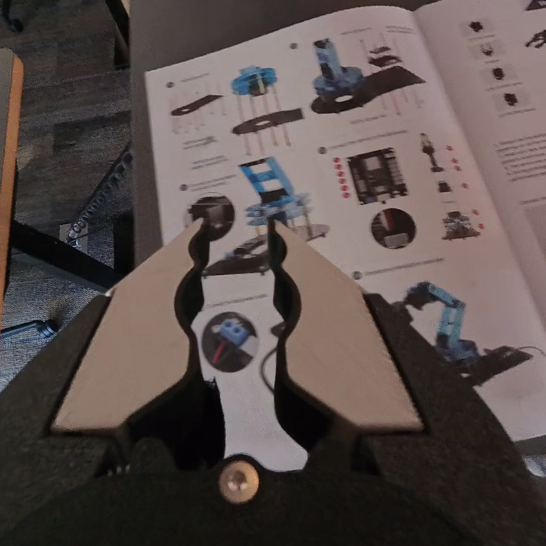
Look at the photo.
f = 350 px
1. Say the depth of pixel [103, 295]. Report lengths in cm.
around 9.0 cm
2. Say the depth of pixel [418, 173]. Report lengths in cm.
around 22.1 cm
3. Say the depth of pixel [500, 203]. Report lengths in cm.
around 22.3 cm
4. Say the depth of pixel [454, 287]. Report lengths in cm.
around 20.6 cm
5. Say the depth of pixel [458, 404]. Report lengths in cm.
around 7.2 cm
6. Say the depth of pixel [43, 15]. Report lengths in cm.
around 165.1 cm
